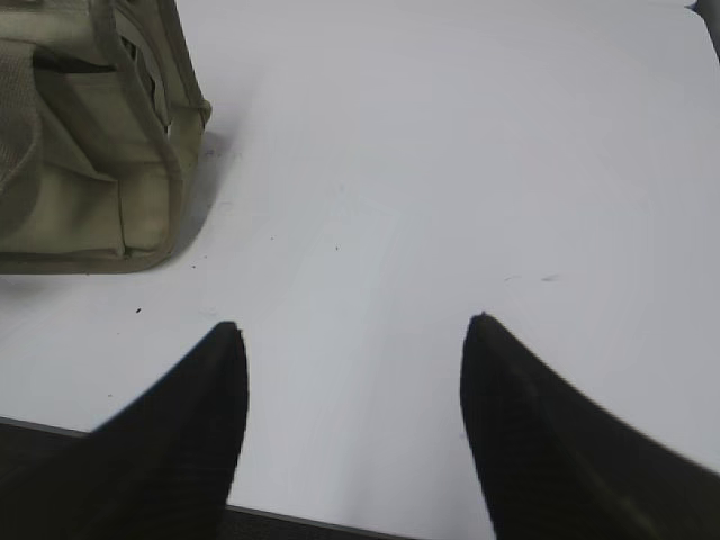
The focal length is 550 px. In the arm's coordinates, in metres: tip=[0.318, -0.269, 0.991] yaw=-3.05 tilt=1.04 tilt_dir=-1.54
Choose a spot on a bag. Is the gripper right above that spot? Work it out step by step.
Bag: pixel (90, 170)
Going straight down, the gripper lands at: (312, 532)
Gap right in the picture: about -0.143 m
Gap up in the picture: about 0.187 m
Picture right, in the arm's axes = (cos(yaw), sin(yaw)) = (cos(-3.05), sin(-3.05)) = (-0.996, -0.091)
Picture up, in the arm's axes = (-sin(yaw), cos(yaw)) = (0.091, -0.996)
Move = gap right * picture right + gap up * picture up = -0.143 * (-0.996, -0.091) + 0.187 * (0.091, -0.996) = (0.159, -0.173) m
Target = tip + move = (0.318, -0.269) + (0.159, -0.173) = (0.477, -0.442) m
Distance to move = sqrt(0.159^2 + (-0.173)^2) = 0.235 m
Lined up (within 0.02 m)? 0.235 >= 0.02, so no
